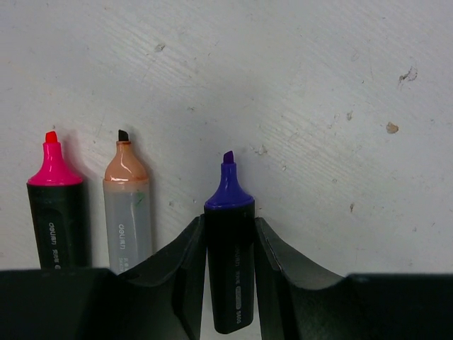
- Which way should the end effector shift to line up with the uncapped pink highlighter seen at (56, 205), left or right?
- left
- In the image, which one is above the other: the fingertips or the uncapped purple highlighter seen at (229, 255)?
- the fingertips
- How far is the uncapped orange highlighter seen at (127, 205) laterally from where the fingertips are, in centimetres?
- 5.2 cm to the left
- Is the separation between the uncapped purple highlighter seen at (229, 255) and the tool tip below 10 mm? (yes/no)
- no
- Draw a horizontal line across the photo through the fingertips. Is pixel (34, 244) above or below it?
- below
